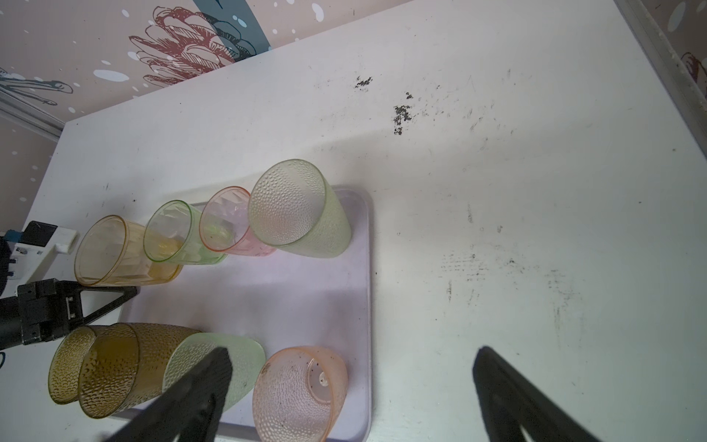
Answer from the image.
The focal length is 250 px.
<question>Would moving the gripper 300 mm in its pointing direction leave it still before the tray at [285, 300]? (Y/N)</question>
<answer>N.</answer>
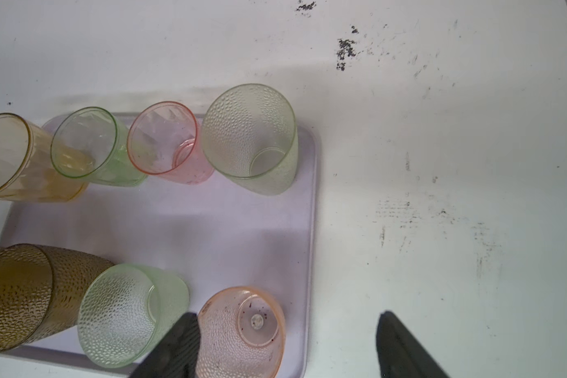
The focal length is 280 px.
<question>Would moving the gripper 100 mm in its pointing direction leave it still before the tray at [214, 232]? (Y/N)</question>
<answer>Y.</answer>
